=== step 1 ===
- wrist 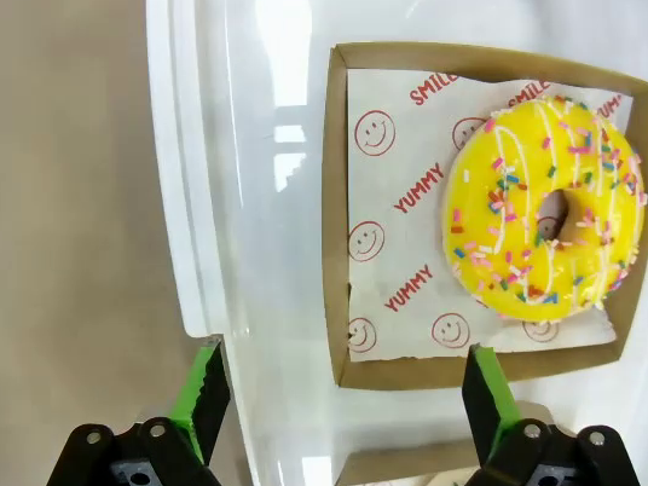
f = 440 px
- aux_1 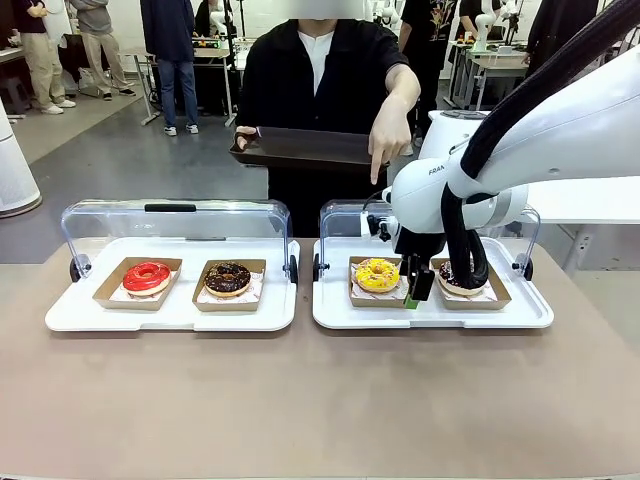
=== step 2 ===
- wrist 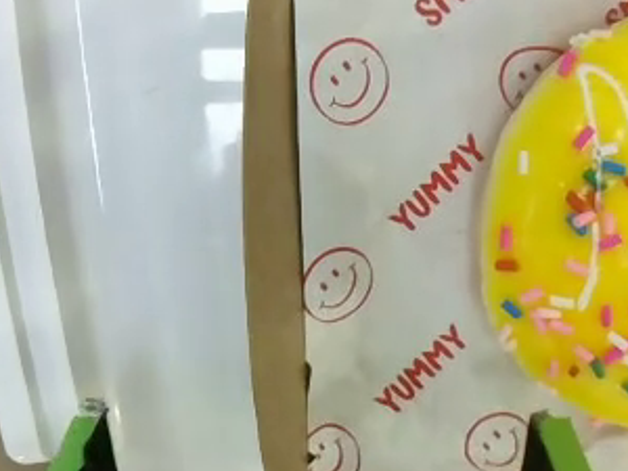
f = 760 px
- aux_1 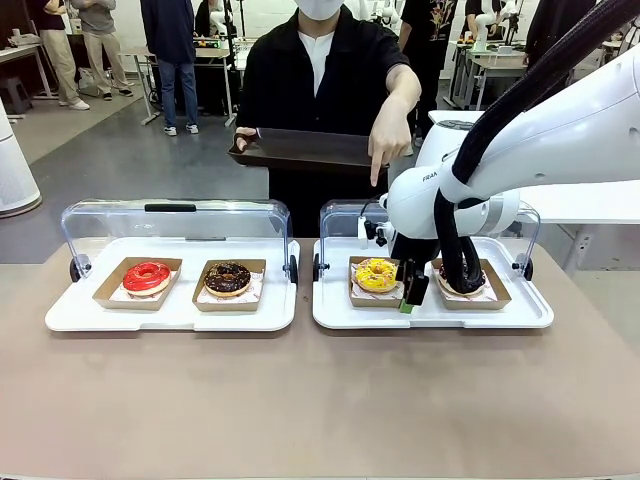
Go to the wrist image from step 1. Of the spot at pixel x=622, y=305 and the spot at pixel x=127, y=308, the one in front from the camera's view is the spot at pixel x=622, y=305.
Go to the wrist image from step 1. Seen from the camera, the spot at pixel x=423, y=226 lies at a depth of 18.6 cm.
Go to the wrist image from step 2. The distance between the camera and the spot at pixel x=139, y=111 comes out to 16.1 cm.
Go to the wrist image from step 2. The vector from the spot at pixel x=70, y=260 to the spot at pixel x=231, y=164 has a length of 4.2 cm.
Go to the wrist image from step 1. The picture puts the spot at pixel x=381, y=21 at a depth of 16.0 cm.
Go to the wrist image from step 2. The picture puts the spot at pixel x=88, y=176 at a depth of 16.3 cm.
